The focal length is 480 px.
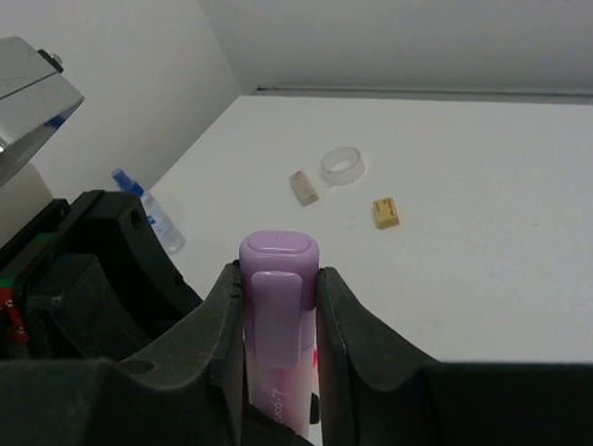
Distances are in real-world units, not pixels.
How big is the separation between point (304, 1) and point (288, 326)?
0.679 metres

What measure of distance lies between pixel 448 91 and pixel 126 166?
525 mm

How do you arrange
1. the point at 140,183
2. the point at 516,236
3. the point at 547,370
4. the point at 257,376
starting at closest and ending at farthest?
the point at 547,370
the point at 257,376
the point at 516,236
the point at 140,183

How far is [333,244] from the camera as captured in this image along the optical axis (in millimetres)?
509

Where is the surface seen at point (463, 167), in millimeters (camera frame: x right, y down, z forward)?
(181, -61, 517)

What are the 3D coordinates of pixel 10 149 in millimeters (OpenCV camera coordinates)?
(-68, -17, 110)

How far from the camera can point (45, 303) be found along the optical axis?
0.424 ft

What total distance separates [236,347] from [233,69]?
0.890 metres

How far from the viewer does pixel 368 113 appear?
650 millimetres

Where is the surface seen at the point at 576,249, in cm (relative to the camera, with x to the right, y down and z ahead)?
(23.7, 2.2, 40.4)

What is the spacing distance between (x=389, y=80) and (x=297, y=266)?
2.167 feet

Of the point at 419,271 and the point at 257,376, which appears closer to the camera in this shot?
the point at 257,376

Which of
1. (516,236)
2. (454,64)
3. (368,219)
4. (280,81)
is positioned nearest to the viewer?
(516,236)

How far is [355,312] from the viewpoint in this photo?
0.106 m

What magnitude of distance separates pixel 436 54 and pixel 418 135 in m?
0.159

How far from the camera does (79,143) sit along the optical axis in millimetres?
717

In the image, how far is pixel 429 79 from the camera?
27.31 inches

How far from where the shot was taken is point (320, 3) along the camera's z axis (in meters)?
0.699

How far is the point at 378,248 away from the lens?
484 mm

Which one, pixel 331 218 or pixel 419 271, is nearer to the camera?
pixel 419 271

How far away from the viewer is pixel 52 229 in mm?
166

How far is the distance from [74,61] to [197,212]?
302mm

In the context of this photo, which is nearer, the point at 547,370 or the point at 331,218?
the point at 547,370
